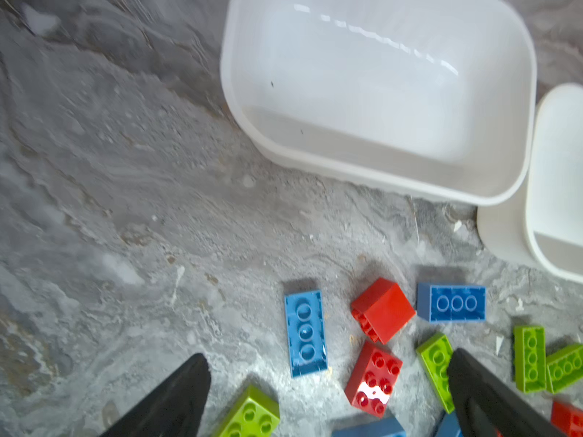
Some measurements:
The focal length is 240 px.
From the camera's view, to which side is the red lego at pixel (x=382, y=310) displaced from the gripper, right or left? right
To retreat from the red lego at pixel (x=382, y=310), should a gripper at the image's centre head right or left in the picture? left
